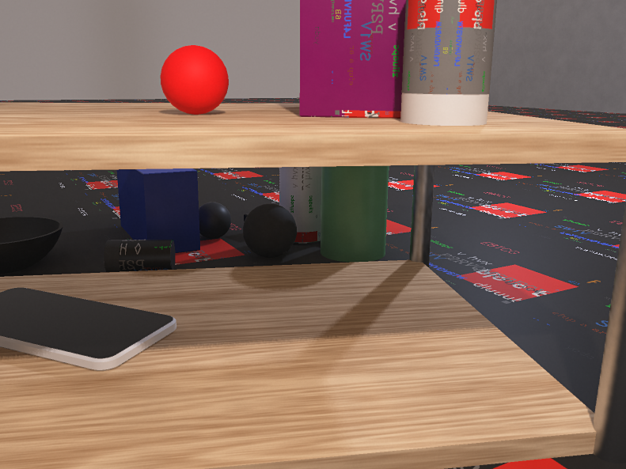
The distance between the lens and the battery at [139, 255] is fifty-six centimetres.
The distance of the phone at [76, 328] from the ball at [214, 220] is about twenty-nine centimetres.
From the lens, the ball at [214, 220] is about sixty-eight centimetres away.
